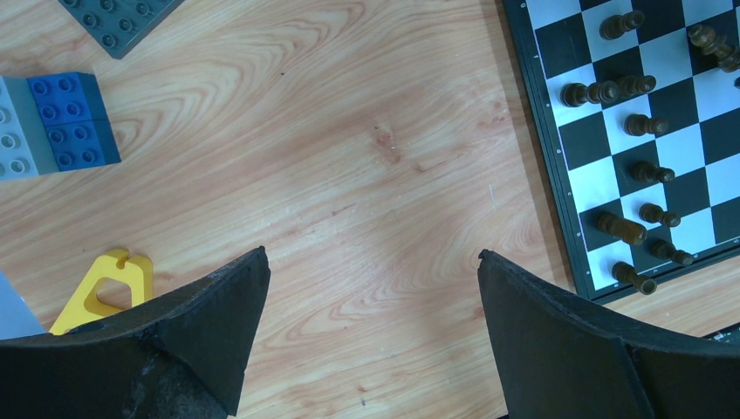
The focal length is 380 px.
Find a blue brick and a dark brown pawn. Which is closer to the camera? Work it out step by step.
Blue brick: at (68, 96), depth ≈ 25.4 cm
Dark brown pawn: at (625, 275), depth ≈ 30.1 cm
Compare the depths: 25.4 < 30.1
Closer to the camera: blue brick
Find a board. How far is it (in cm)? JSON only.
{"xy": [592, 153], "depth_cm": 28.7}
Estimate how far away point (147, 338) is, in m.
0.069
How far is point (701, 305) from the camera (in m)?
0.350
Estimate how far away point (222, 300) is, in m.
0.103
